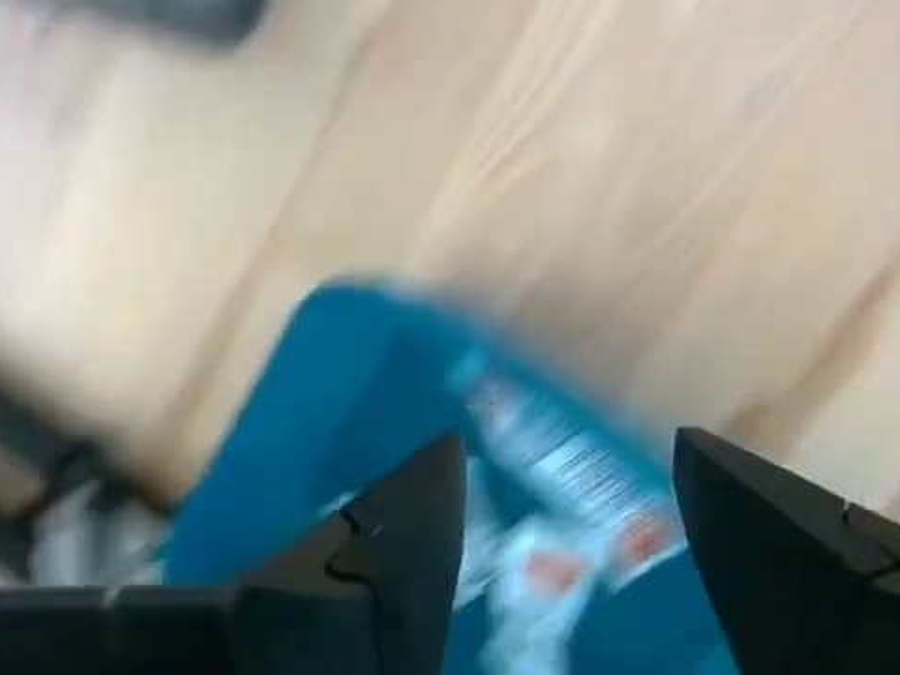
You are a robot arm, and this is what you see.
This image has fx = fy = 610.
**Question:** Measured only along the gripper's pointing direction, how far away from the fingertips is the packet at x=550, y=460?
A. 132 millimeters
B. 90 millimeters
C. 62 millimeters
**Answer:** B

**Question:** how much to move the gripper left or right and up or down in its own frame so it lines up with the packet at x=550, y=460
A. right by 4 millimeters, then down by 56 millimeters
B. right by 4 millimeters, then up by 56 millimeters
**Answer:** A

